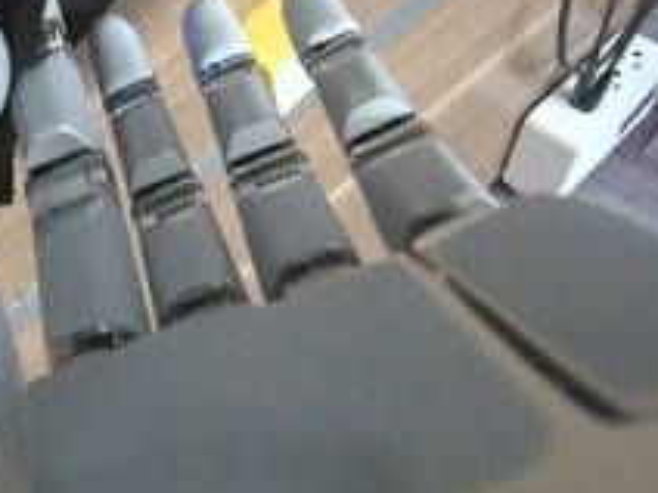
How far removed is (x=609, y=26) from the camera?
0.623 metres

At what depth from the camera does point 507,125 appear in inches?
23.54

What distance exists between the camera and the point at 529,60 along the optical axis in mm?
545

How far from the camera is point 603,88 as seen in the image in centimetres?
59.4

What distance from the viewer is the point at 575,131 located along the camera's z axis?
0.607 meters

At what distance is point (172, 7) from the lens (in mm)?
224

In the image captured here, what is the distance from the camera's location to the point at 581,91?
1.956ft

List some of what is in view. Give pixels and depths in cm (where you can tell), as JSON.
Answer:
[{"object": "white power strip", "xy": [581, 122], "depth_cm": 61.0}, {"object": "small yellow block", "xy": [265, 32]}]

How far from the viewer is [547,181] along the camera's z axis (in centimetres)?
64.2
